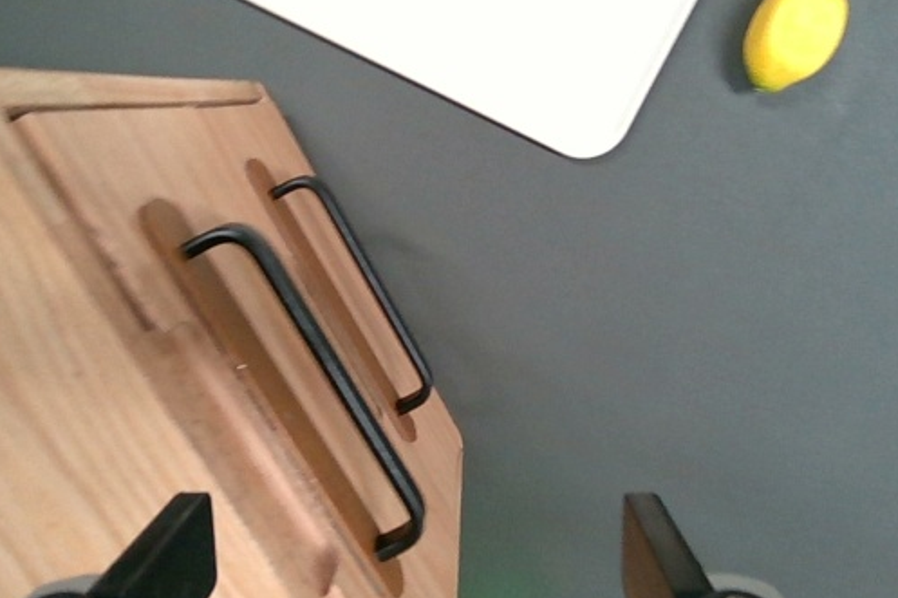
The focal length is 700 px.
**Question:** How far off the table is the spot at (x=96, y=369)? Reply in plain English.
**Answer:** Relative to the table, the height of the spot at (x=96, y=369) is 335 mm.

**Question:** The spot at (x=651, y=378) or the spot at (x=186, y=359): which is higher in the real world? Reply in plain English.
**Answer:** Of the spot at (x=651, y=378) and the spot at (x=186, y=359), the spot at (x=186, y=359) is higher.

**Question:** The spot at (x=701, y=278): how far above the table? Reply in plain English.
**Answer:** Measured up from the table, the spot at (x=701, y=278) is at 0 mm.

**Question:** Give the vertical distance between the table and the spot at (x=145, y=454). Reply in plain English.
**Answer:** The spot at (x=145, y=454) is 335 mm above the table.

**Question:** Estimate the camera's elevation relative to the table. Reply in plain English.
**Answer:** The camera is 547 mm above the table.

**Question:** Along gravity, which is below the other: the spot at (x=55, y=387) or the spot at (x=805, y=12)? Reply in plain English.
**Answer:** The one that's lower is the spot at (x=805, y=12).

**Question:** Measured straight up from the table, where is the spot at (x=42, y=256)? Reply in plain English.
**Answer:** Measured up from the table, the spot at (x=42, y=256) is at 334 mm.

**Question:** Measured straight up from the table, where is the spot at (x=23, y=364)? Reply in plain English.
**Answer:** Measured up from the table, the spot at (x=23, y=364) is at 334 mm.

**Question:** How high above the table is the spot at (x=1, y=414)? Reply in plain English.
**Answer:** The spot at (x=1, y=414) is 335 mm above the table.

